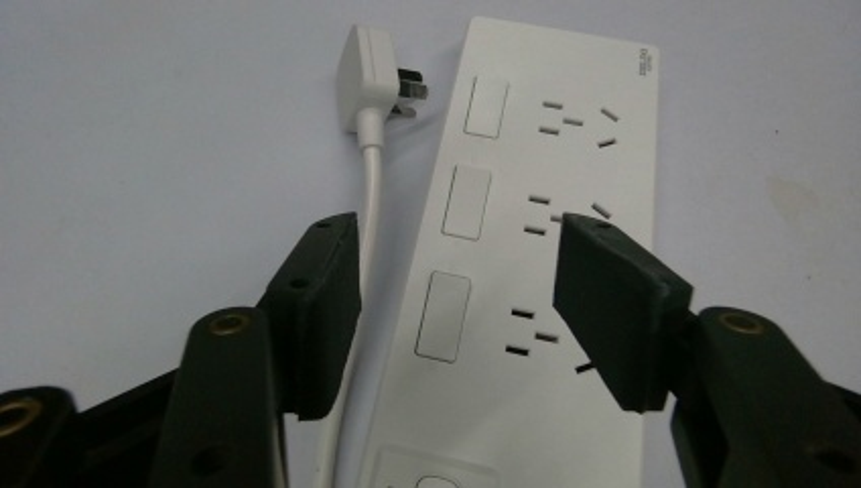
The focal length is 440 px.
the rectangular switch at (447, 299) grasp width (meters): 0.013
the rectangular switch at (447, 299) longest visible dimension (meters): 0.029
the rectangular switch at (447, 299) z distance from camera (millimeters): 149
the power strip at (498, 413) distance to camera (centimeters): 13.7
